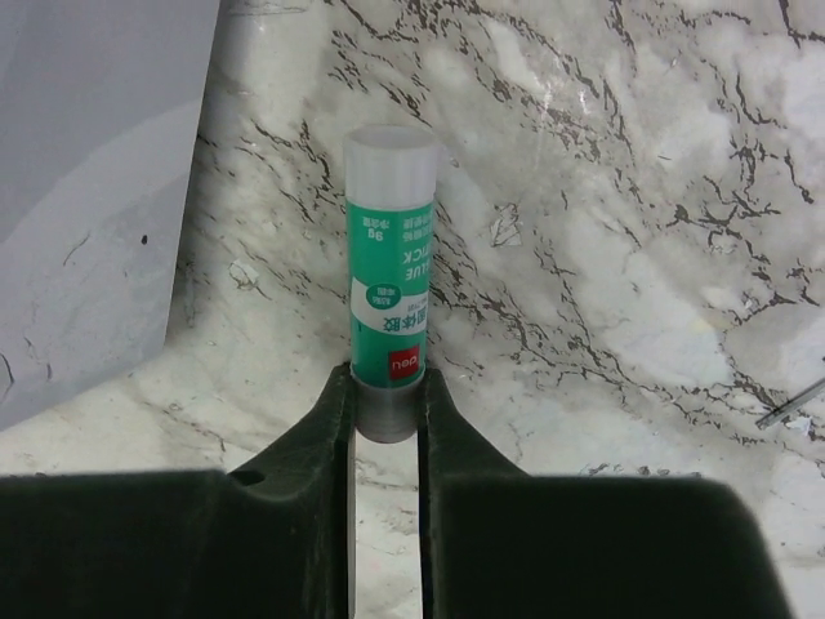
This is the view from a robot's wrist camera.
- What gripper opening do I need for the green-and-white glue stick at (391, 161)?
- 1.8 cm
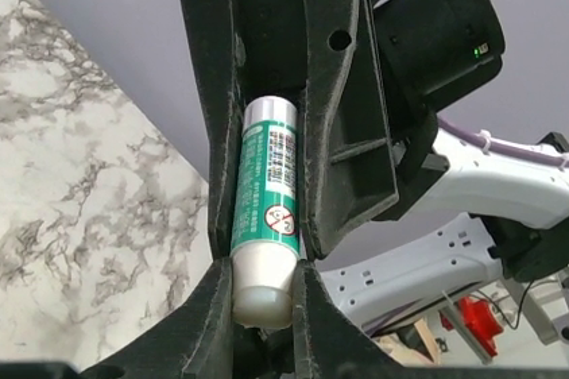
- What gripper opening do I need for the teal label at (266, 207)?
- 1.7 cm
